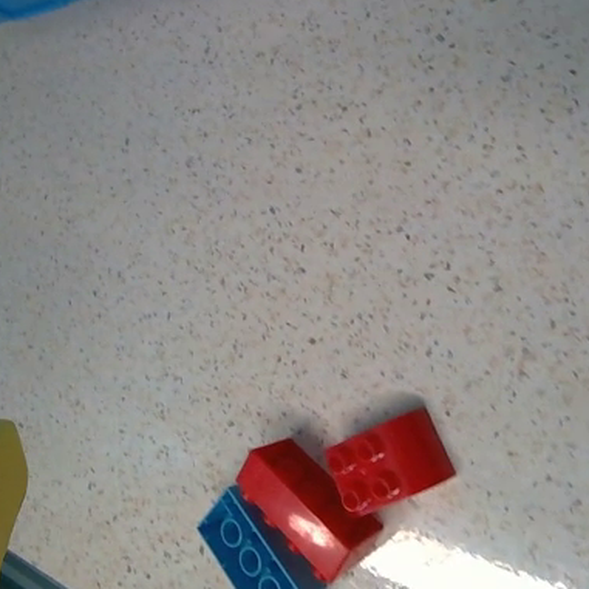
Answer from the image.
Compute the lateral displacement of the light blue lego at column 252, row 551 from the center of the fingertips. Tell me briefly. 25 millimetres to the left or so.
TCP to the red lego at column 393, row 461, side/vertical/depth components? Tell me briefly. Should be 38 millimetres to the right, 132 millimetres down and 118 millimetres forward.
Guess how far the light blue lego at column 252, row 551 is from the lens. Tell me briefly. Looks like 290 millimetres.
